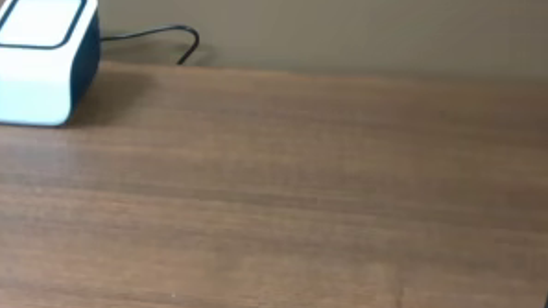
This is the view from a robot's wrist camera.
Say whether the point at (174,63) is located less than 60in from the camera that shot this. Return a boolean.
true

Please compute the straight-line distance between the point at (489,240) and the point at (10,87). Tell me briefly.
Straight line: 15.4in.

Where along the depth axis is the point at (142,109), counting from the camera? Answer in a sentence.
It's roughly 21.4in from the lens.

